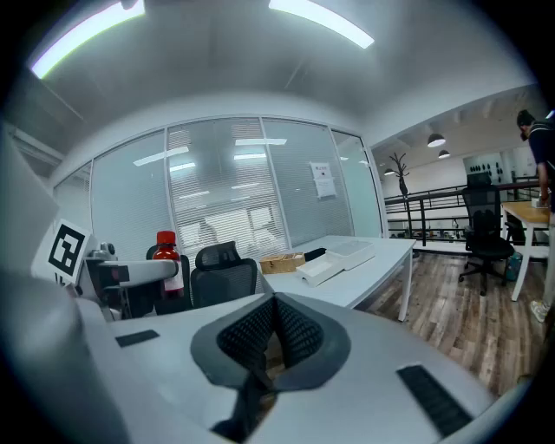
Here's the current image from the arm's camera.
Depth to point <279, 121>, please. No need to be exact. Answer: ~5 ft
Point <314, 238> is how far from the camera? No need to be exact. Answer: ~5 ft
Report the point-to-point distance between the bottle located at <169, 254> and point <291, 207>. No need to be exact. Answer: ~4 ft
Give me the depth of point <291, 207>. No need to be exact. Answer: ~5 ft
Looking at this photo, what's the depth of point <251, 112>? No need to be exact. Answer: ~4 ft
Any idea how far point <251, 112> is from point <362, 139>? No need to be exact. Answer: ~7 ft
